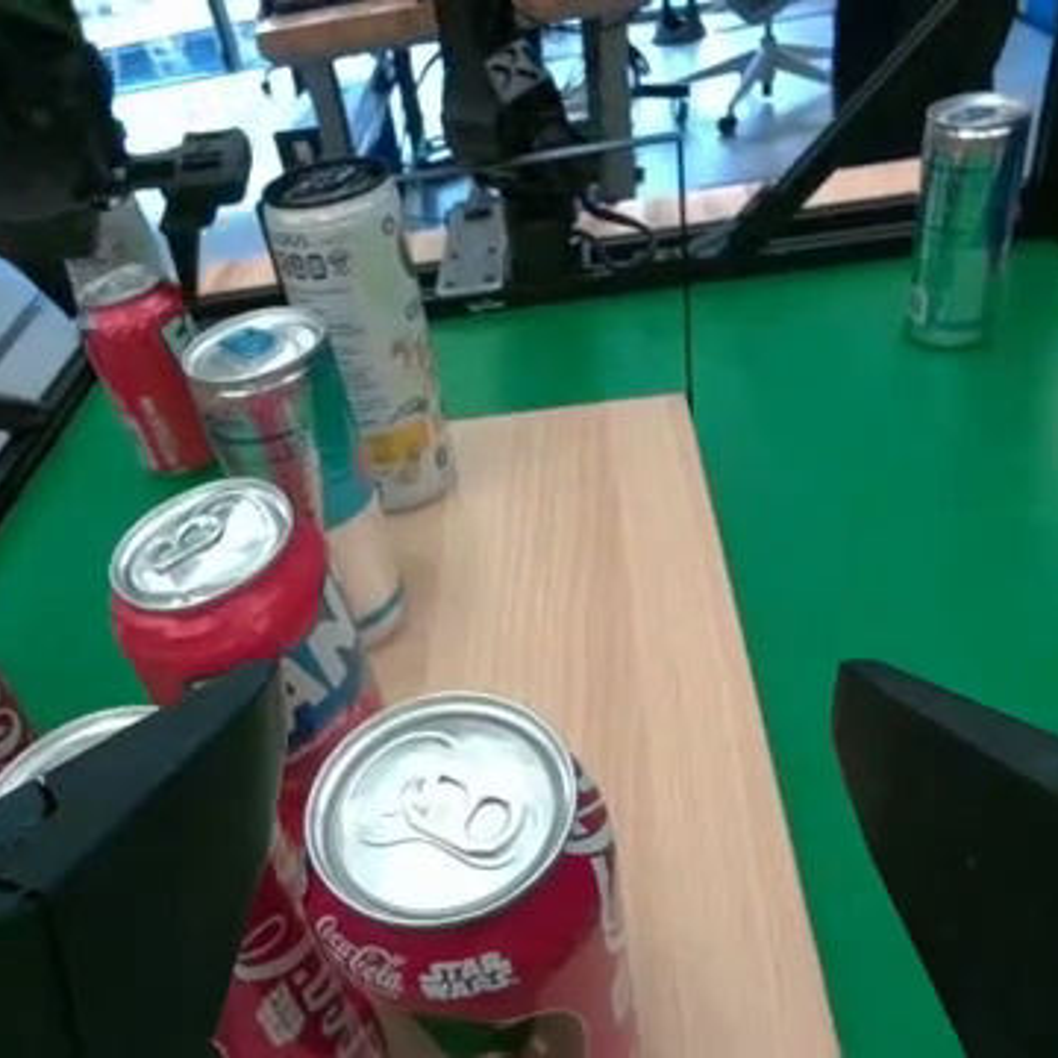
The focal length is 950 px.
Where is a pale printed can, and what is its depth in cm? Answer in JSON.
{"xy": [330, 204], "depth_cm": 38.0}
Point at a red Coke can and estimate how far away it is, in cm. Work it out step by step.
Location: (459, 900)
Endpoints: (310, 875), (615, 875)
Apparent size = 615 - 310 = 305 px
Real size ≈ 5.9 cm
Depth = focal length · real size / apparent size = 950 · 5.9 / 305 = 18.4 cm
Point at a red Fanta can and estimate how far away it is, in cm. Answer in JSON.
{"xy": [224, 598], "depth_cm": 25.3}
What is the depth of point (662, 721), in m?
0.354
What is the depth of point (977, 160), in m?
0.534
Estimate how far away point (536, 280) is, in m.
0.732
